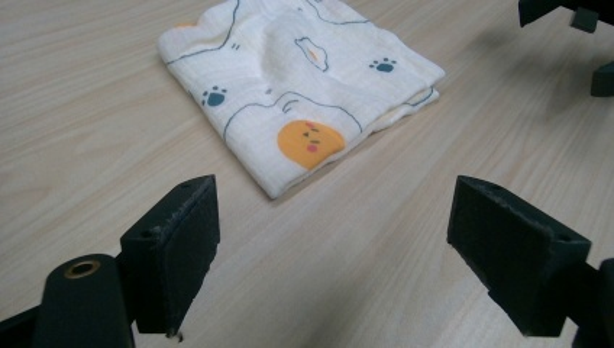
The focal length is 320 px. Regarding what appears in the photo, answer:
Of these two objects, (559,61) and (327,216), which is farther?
(559,61)

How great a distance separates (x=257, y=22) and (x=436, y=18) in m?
0.172

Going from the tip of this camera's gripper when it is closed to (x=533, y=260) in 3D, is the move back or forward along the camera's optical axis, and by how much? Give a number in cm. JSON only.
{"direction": "back", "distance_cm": 4.7}

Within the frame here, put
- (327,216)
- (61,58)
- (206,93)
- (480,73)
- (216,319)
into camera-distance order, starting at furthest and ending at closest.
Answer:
(480,73) > (61,58) > (206,93) > (327,216) > (216,319)

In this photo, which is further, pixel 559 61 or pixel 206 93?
pixel 559 61

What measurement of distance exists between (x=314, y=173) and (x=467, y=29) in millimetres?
219

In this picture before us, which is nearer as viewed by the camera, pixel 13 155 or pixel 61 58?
pixel 13 155

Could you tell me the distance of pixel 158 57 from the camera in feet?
0.714

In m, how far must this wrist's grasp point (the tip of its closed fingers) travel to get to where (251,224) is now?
0.056

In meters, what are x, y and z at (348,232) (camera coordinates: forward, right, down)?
(0.154, 0.020, 0.029)

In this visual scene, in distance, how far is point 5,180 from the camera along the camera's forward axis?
0.152 metres

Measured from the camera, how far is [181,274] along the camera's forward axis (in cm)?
7.2

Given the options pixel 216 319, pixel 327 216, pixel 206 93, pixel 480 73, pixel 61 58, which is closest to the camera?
pixel 216 319

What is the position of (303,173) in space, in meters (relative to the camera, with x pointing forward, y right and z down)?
(0.163, -0.002, -0.001)

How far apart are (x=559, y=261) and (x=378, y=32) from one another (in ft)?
0.675

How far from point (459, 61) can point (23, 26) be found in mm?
326

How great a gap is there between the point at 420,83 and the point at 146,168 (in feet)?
0.571

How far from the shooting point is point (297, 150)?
0.547ft

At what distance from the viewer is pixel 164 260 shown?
0.065 meters

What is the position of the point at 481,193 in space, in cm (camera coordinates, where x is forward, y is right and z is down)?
(8.2, 4.6, 0.5)

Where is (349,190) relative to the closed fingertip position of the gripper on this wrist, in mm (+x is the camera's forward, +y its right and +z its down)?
(55, 13, 1)

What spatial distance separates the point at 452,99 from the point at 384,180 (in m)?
0.095

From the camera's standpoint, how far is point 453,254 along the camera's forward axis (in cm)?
15.1

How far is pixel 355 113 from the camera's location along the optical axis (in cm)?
18.4

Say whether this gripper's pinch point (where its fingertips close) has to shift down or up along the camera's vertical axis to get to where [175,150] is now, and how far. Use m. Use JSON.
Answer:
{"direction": "up", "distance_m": 0.021}

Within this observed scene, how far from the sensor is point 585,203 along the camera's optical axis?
0.581 ft

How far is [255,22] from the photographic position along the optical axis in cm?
22.3
